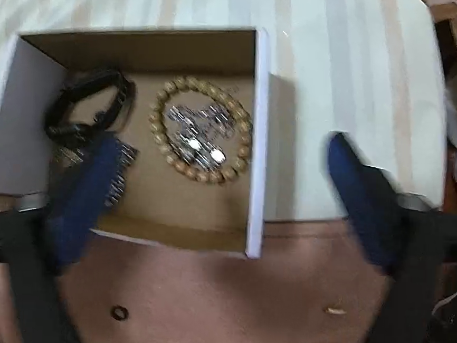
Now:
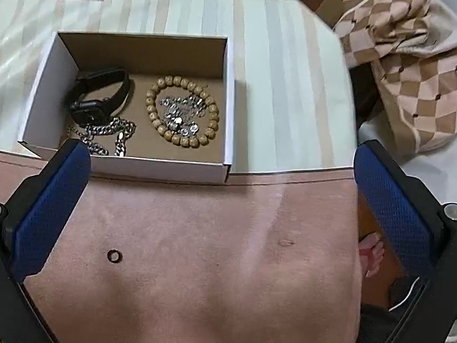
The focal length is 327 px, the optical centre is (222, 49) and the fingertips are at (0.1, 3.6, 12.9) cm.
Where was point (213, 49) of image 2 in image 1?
[239, 41]
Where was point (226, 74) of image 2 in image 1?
[257, 82]
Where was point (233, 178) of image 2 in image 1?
[271, 227]
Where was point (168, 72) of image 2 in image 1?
[181, 69]
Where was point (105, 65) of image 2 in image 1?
[97, 64]
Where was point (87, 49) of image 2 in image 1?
[68, 48]
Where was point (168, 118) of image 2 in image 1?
[181, 141]
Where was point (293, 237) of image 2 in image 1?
[346, 301]
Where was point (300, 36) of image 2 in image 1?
[372, 4]
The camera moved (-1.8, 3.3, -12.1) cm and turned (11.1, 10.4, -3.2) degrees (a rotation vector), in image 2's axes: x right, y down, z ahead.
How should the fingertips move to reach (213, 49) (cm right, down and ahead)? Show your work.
Match in image 1: (239, 41)
Lens distortion: small
Without the rotation = (239, 41) rotated by (-11.1, -10.4, 3.2) degrees = (178, 105)
Shift in y = 105 - 49 = 56 px
Pixels from centre = 105 - 49 = 56 px
Depth = (focal length * move down - pixels from centre * move ahead) / shift = (327 * 3.3 - 56 * (-12.1)) / 56 = (1079.1 - (-677.6)) / 56 = 1756.7 / 56 = 31.4 cm
Right of the camera = (x - centre x) * depth / focal length = (213 - 222) * 31.4 / 327 = -0.9 cm
Down from the camera = (y - centre y) * depth / focal length = (49 - 49) * 31.4 / 327 = 0.0 cm
From the fingertips = (right, down, depth) - fingertips = (-0.9, 0.0, 31.4) - (0.1, 3.6, 12.9) = (-1.0, -3.6, 18.5) cm
Would the fingertips close on that exact spot? no
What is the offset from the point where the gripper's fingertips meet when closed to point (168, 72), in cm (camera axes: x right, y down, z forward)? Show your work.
Match in image 1: (181, 69)
Lens distortion: small
Without the rotation = (181, 69) rotated by (-11.1, -10.4, 3.2) degrees = (113, 132)
Shift in y = 132 - 72 = 60 px
Pixels from centre = 132 - 49 = 83 px
Depth = (focal length * move down - pixels from centre * move ahead) / shift = (327 * 3.3 - 83 * (-12.1)) / 60 = (1079.1 - (-1004.3)) / 60 = 2083.4 / 60 = 34.7 cm
Right of the camera = (x - centre x) * depth / focal length = (168 - 222) * 34.7 / 327 = -5.7 cm
Down from the camera = (y - centre y) * depth / focal length = (72 - 49) * 34.7 / 327 = 2.4 cm
From the fingertips = (right, down, depth) - fingertips = (-5.7, 2.4, 34.7) - (0.1, 3.6, 12.9) = (-5.8, -1.2, 21.8) cm
Would the fingertips close on that exact spot? no
